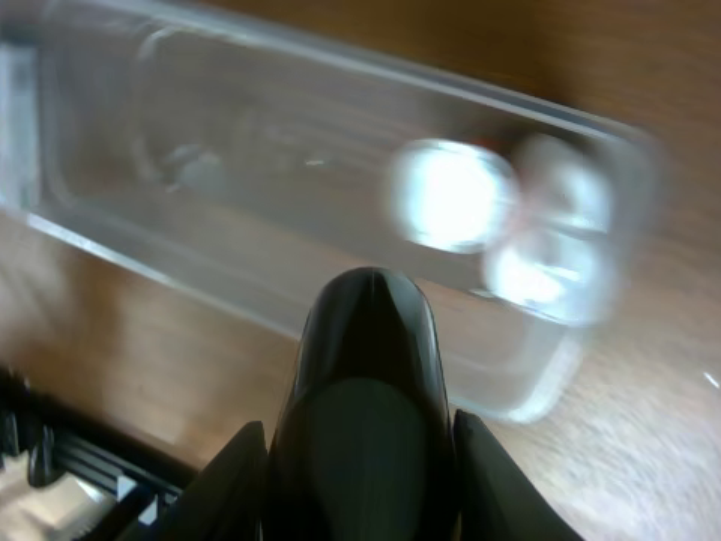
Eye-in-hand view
**Question:** Find the depth of the spot at pixel (238,462).
**Answer:** 7.4 centimeters

**Question:** Find the depth of the spot at pixel (526,499).
**Answer:** 6.5 centimeters

**Question:** Find the depth of the spot at pixel (224,380).
**Answer:** 40.2 centimeters

**Question:** Find the depth of the spot at pixel (325,391).
**Answer:** 8.9 centimeters

